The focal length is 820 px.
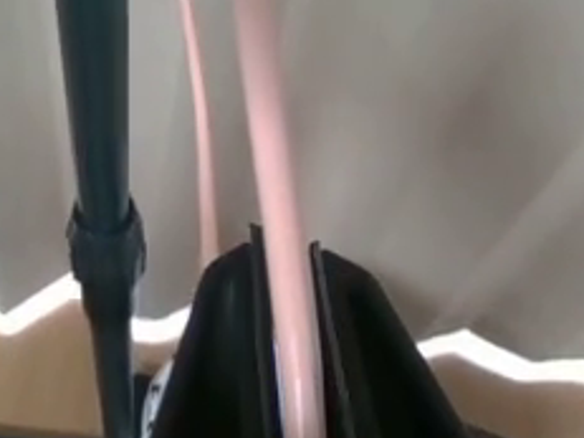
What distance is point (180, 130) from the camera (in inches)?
28.05

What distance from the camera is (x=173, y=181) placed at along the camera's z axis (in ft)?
2.591

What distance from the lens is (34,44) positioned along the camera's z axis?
0.608 metres

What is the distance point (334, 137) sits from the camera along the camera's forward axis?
74.9cm

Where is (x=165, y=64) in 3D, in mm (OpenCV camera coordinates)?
(-96, -114, 632)

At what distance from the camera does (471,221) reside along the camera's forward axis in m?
0.916

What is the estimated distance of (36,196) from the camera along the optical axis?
2.704 feet

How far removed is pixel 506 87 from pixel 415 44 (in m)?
0.106

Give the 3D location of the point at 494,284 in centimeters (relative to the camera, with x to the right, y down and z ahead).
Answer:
(25.5, 8.7, 107.0)

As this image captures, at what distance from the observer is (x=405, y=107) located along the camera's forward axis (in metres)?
0.725

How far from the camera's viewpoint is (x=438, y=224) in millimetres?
919

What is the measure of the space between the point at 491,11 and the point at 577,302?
591 mm

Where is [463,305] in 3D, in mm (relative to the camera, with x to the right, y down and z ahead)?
(229, 118, 1124)

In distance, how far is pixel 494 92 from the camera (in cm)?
71.3
